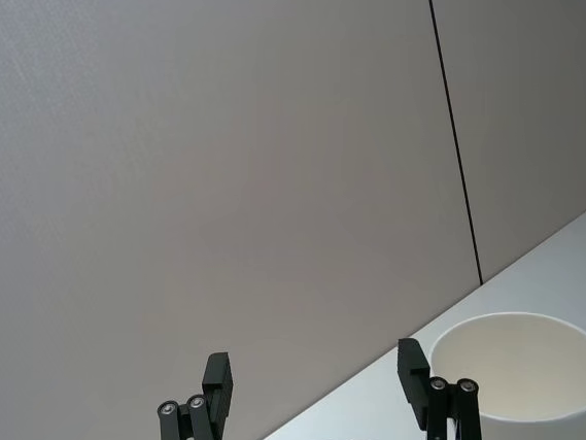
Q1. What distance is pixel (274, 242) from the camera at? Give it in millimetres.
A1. Pixel (274, 242) sits about 350 mm away.

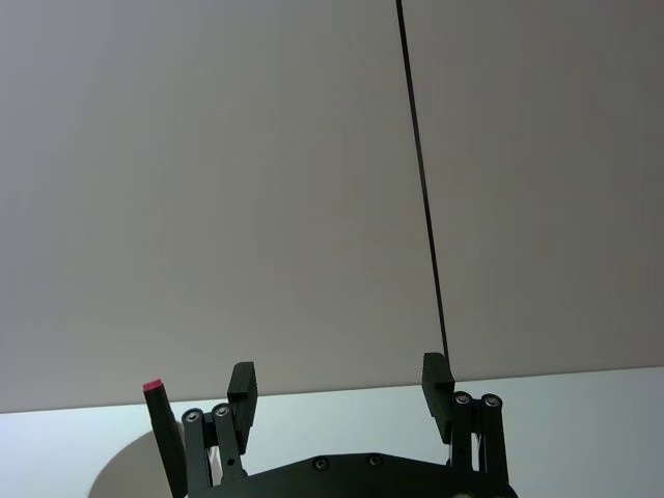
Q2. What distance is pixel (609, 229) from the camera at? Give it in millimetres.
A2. Pixel (609, 229) sits about 348 mm away.

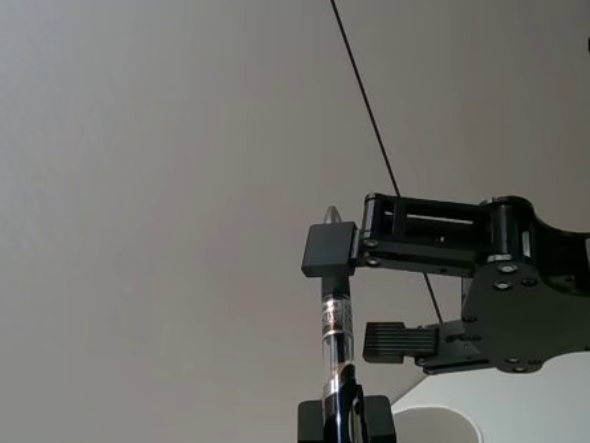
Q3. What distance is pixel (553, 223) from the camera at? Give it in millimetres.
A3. Pixel (553, 223) sits about 672 mm away.

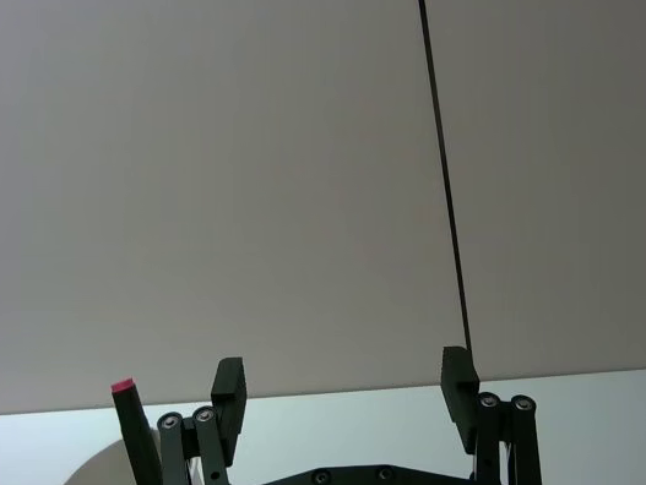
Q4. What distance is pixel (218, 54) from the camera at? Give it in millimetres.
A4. Pixel (218, 54) sits about 343 mm away.

